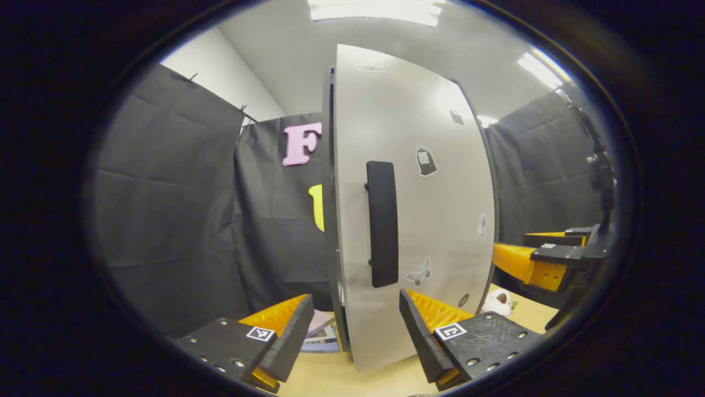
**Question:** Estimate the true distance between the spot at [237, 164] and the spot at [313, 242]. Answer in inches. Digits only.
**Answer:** 16.0

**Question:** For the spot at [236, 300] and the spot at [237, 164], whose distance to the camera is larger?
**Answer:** spot at [237, 164]

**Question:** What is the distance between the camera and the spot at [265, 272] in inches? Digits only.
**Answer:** 17.8

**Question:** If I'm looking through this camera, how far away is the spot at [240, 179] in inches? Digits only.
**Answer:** 19.9

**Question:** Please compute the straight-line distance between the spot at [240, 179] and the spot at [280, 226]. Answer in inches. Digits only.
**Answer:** 9.3

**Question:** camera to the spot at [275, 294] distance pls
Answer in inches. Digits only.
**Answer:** 17.6

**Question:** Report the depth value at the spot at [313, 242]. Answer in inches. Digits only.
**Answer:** 18.9

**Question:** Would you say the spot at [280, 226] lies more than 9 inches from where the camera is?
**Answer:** Yes

